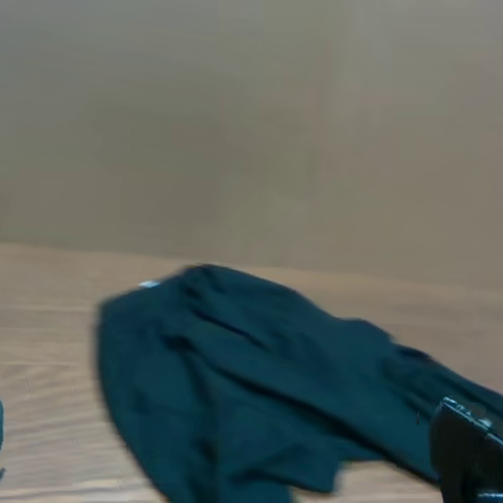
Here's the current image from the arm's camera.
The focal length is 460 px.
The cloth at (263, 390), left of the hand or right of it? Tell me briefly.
Going by the photo, right.
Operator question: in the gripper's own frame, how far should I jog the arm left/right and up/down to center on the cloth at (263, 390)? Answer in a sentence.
Go 1.6 inches to the right and 8.6 inches down.
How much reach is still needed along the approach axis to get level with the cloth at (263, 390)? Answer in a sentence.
That'd be 9.5 inches.
